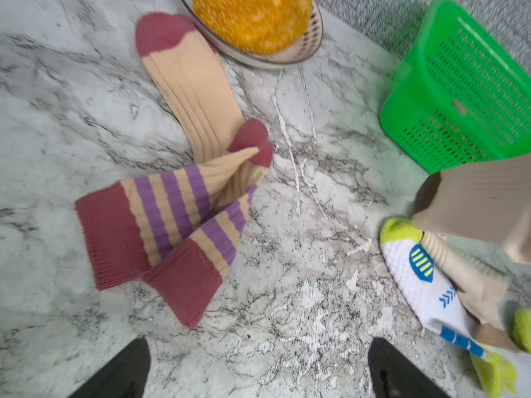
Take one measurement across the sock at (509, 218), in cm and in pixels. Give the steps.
Actual size: about 8.8 cm
Edge pixels: (495, 161), (520, 261)
Size in pixels = sqrt((520 - 495)^2 + (261 - 161)^2) = 103 px
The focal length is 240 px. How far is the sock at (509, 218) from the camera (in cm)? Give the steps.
Depth = focal length * actual size / size in pixels = 240 * 8.8 / 103 = 20.5 cm
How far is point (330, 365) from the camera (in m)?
0.236
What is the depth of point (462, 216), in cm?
24.9
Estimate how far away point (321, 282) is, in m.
0.259
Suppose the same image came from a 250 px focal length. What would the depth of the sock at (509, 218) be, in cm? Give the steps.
Depth = focal length * actual size / size in pixels = 250 * 8.8 / 103 = 21.4 cm
